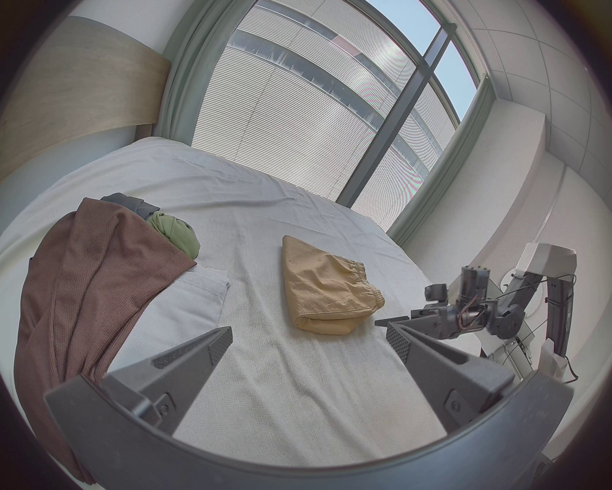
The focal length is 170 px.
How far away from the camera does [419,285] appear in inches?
31.91

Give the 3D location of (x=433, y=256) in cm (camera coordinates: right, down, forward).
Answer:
(151.1, 12.3, 167.3)

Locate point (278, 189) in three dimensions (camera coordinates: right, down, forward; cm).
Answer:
(-15.3, -30.6, 87.2)

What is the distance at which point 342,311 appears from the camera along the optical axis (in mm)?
316

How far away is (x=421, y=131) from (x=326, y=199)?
3.964ft

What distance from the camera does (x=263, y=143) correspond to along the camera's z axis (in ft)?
3.44

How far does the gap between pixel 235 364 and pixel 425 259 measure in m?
2.19

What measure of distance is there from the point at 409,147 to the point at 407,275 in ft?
4.20

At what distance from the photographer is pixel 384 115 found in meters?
1.15

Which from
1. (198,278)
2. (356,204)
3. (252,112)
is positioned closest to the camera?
(198,278)

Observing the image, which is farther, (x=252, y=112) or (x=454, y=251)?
(x=454, y=251)

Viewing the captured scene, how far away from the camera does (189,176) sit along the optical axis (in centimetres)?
49.7

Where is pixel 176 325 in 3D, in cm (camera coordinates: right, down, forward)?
(-16.2, 10.0, 16.0)

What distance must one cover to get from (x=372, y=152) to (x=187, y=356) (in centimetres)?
165.1

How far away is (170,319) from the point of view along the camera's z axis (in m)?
0.16

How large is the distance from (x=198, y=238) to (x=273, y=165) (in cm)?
102.8

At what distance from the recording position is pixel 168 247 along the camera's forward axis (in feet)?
0.73

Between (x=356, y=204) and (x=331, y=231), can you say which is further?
(x=356, y=204)

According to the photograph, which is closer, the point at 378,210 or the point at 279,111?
the point at 279,111

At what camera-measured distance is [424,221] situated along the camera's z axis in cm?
179.7

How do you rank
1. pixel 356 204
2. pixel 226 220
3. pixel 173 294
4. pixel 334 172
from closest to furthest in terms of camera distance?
1. pixel 173 294
2. pixel 226 220
3. pixel 334 172
4. pixel 356 204

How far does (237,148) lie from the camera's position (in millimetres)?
1009

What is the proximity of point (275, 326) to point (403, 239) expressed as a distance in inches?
80.11
